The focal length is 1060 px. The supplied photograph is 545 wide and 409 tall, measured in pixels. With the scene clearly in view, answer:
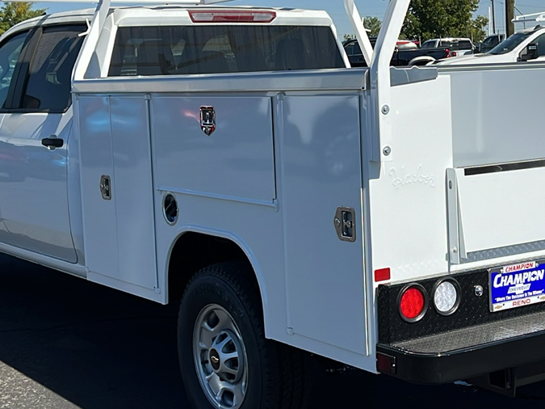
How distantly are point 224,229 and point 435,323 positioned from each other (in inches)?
42.3

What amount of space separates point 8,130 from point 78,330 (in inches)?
53.4

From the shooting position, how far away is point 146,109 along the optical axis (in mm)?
5001

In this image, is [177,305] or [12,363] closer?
[12,363]

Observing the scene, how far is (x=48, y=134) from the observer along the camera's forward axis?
20.0ft

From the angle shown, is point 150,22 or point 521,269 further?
point 150,22

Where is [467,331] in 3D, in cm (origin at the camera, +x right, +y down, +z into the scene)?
(74, 48, 400)

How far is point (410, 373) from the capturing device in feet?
12.3

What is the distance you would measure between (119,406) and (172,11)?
2.36 meters

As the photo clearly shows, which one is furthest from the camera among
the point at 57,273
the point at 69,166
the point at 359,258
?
the point at 57,273

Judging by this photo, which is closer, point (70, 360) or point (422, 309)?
point (422, 309)

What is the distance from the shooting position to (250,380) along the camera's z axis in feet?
14.9

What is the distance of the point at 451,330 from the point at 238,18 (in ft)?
10.4

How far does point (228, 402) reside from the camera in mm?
4808

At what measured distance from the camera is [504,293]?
412cm

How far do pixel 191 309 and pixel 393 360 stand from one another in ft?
4.47

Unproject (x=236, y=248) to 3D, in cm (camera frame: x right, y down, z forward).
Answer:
(-16, 19, 471)

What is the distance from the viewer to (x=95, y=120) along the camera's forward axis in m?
5.47

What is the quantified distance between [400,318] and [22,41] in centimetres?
389

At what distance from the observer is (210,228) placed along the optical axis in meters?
4.65

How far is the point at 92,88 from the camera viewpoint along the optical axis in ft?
17.9

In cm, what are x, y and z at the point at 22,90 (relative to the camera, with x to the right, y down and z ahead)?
(-156, -72, 670)

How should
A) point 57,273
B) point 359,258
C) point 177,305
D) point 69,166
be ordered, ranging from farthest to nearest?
point 57,273 → point 177,305 → point 69,166 → point 359,258
